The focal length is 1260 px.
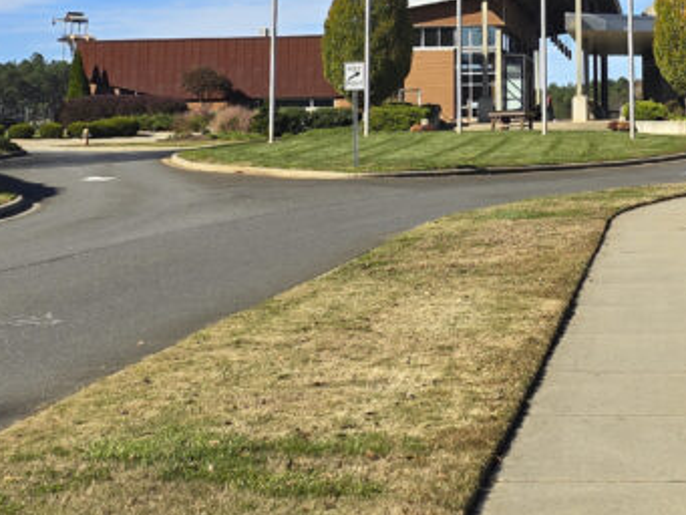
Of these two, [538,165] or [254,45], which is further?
[254,45]

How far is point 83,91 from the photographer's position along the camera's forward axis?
261 ft

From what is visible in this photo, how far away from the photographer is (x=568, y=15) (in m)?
68.3

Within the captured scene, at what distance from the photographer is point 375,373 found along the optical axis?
27.1ft

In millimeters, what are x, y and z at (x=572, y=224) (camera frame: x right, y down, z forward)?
(3161, -458, 17256)

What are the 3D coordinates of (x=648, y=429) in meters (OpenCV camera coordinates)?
(1.66, 0.93, 6.80)

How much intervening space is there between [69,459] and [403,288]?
6.07 meters

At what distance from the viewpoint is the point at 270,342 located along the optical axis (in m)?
9.40

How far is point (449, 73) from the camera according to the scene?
69976 millimetres

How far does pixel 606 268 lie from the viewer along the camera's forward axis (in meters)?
13.2

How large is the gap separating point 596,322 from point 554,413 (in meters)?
3.02

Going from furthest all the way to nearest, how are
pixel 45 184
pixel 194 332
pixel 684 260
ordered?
pixel 45 184 > pixel 684 260 > pixel 194 332

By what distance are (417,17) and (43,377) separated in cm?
6499

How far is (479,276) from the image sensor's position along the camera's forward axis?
12675 mm

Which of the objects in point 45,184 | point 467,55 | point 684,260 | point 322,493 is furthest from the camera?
point 467,55

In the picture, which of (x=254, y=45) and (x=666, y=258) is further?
(x=254, y=45)

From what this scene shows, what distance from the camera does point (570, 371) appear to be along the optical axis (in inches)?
329

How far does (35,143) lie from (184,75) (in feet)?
61.2

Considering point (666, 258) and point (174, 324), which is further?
point (666, 258)

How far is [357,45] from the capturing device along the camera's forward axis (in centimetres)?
5410

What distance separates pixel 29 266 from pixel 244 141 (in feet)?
114

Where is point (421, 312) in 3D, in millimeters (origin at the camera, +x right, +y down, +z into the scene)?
(665, 465, 10619)

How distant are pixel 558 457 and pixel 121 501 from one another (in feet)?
7.15
